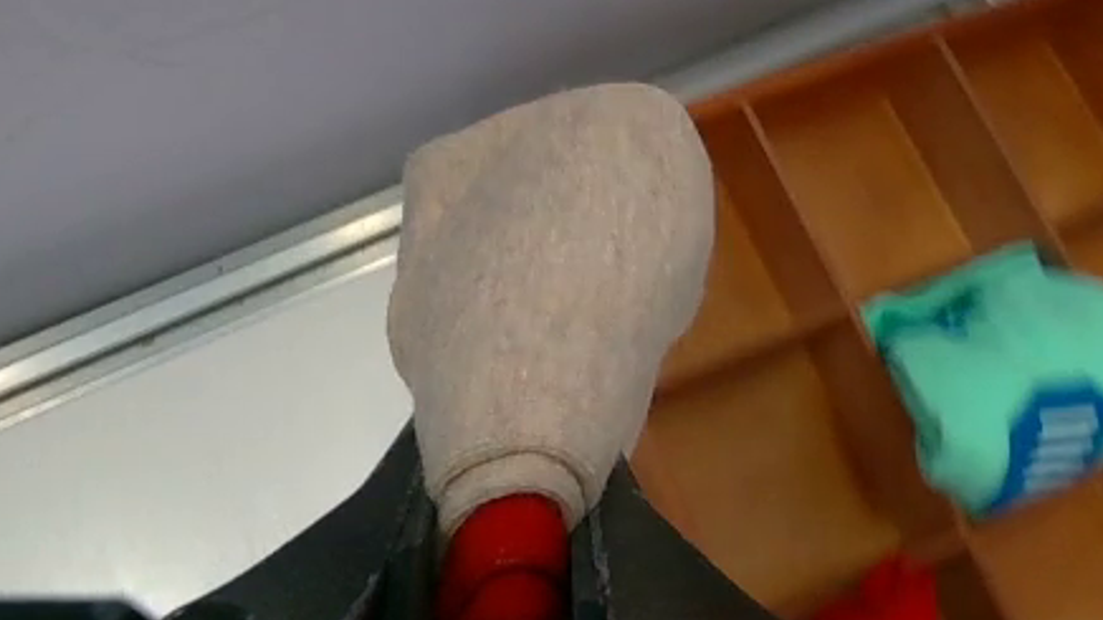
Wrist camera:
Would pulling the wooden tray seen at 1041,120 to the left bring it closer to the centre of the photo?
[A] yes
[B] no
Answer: A
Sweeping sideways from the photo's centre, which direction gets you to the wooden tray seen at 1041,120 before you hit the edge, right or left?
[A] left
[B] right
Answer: B
